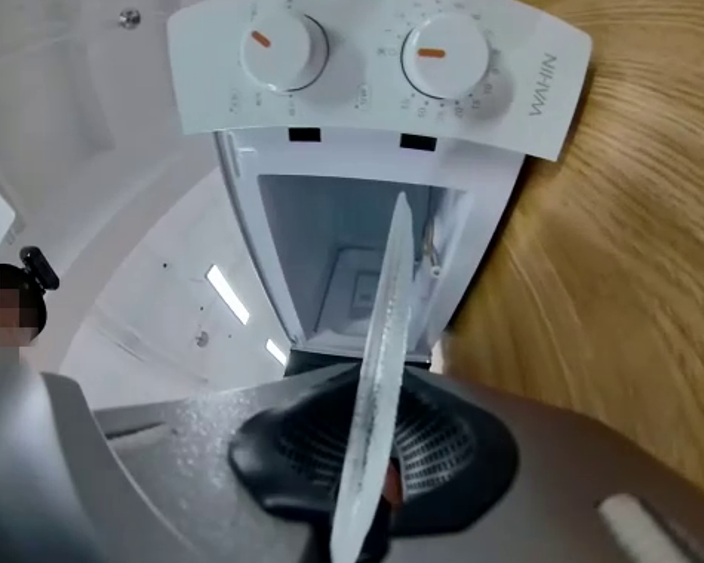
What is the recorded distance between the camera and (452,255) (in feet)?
0.634

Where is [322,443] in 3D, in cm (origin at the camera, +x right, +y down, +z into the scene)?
(-1.3, 6.6, 8.3)

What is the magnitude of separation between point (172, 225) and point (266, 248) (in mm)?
3167

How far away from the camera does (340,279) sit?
0.477m

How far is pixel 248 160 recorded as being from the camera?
0.151 metres

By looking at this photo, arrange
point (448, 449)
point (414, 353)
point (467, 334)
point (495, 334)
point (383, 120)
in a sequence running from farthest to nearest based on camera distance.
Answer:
point (414, 353)
point (467, 334)
point (495, 334)
point (383, 120)
point (448, 449)

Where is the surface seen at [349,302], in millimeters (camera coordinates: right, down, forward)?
(-6, 42, 437)

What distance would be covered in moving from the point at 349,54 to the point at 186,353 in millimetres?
3764

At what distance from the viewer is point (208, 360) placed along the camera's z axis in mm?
3219

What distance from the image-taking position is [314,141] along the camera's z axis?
0.134 m

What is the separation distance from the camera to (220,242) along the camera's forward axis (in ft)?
10.576

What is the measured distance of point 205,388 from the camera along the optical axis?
3126mm

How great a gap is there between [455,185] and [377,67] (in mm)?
98

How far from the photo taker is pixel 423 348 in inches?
13.04

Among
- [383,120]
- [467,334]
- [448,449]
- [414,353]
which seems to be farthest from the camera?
[414,353]

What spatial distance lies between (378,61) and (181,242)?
341.5cm

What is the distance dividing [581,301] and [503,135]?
0.102 metres

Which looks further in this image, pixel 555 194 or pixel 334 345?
pixel 334 345

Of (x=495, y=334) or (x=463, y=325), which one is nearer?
(x=495, y=334)

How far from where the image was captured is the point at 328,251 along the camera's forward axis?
17.71 inches

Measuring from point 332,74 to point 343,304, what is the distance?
38.1 cm

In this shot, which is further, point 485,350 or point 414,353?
point 414,353

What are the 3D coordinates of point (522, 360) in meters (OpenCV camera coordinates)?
(0.125, 0.063, 0.137)
